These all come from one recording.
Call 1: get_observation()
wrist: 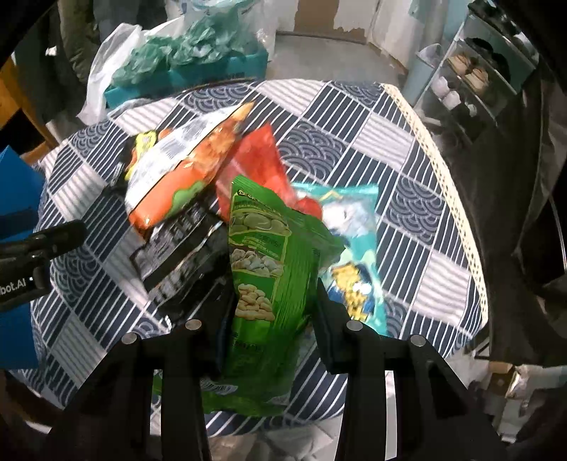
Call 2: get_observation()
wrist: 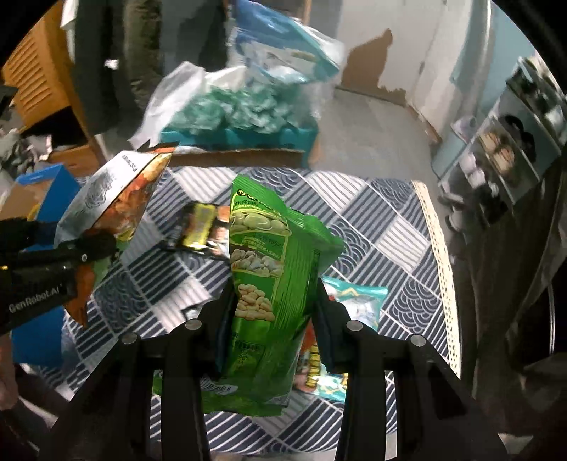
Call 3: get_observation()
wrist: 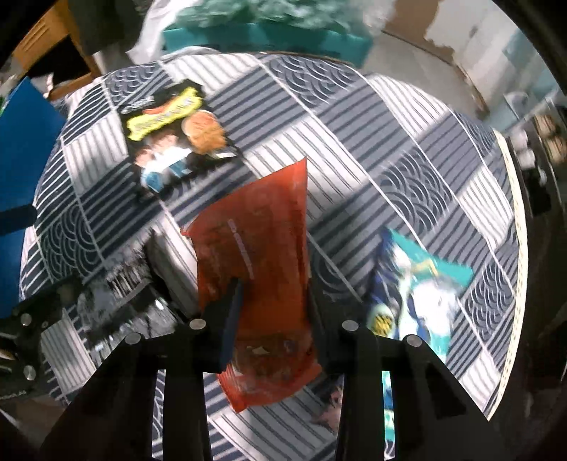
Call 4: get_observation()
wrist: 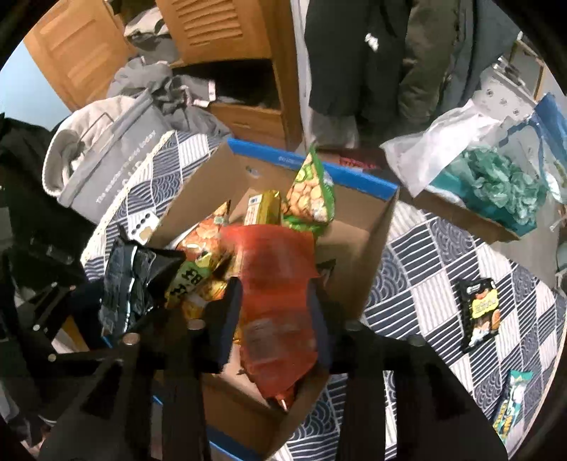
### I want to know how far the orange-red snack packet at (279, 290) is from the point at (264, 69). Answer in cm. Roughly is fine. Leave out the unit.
87

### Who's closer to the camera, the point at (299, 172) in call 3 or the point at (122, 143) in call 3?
point at (299, 172) in call 3

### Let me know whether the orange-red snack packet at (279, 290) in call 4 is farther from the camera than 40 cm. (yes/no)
no

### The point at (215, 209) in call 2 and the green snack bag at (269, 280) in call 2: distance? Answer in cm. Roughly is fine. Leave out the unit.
21

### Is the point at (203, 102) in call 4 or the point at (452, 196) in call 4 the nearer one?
point at (452, 196) in call 4

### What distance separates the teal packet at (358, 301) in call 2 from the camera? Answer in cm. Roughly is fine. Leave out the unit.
25

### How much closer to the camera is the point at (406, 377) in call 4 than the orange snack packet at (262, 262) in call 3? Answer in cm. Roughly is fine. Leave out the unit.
6

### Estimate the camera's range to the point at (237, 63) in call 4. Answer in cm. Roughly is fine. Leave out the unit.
71

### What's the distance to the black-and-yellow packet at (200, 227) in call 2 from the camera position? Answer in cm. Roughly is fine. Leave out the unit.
28

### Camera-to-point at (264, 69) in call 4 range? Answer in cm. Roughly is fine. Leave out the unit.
70

